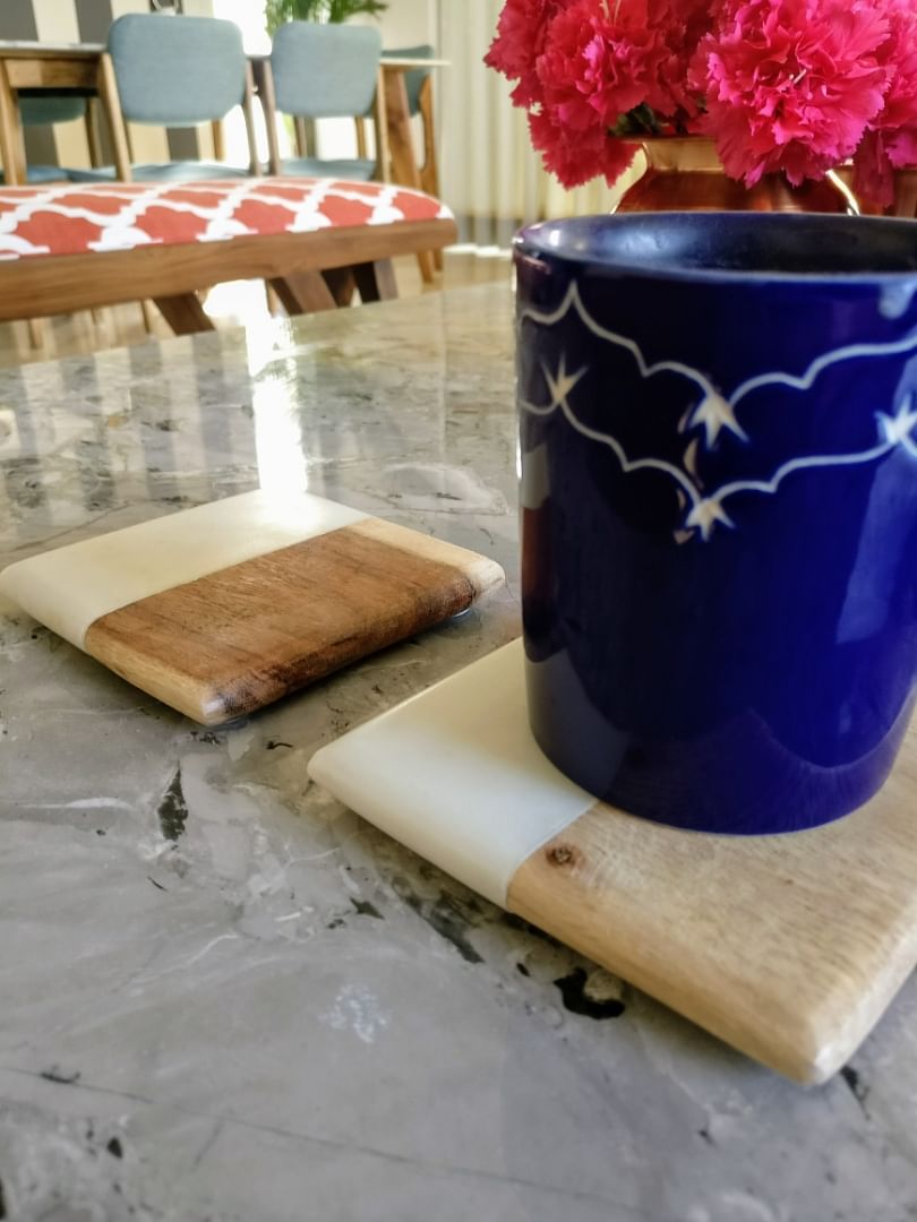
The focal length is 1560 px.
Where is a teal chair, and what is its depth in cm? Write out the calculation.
Pixel: (172, 89)
Endpoints: (143, 180), (197, 18)
Apparent span = √((197 − 143)² + (180 − 18)²) = 171 px
Real span ≈ 48.1 cm
Distance from the camera = focal length × real span ÷ apparent span = 1560 × 48.1 ÷ 171 = 438.8 cm
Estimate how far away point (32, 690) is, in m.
1.536
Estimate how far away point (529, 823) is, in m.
1.407
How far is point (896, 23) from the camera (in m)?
1.725
